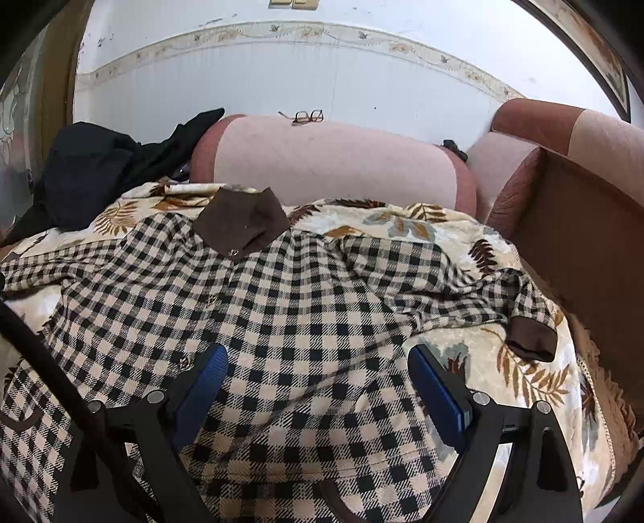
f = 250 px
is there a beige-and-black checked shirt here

Yep

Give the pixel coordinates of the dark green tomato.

I don't see the dark green tomato anywhere in the frame.

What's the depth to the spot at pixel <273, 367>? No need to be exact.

21 cm

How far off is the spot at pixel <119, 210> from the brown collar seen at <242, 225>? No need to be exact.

34 cm

